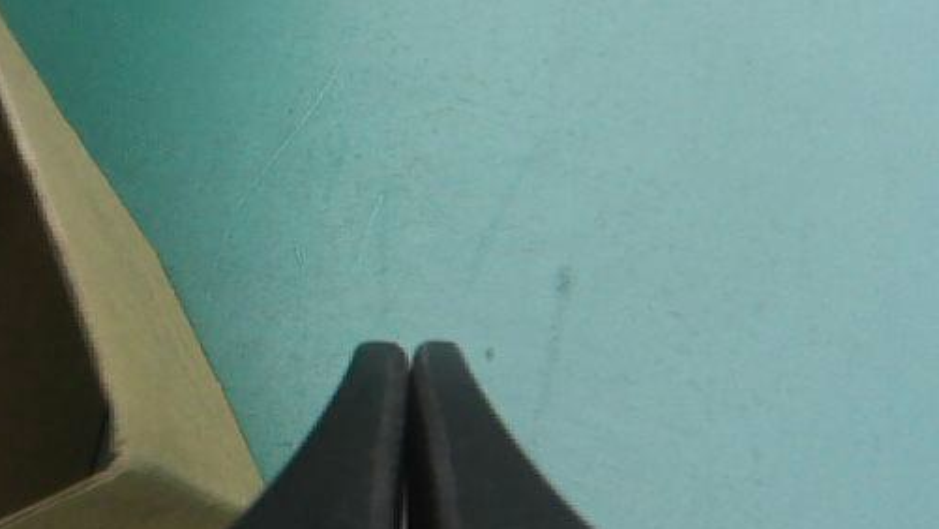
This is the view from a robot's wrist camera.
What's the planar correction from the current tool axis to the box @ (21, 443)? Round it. left: 12 cm, down: 11 cm
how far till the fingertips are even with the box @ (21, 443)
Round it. 14 cm
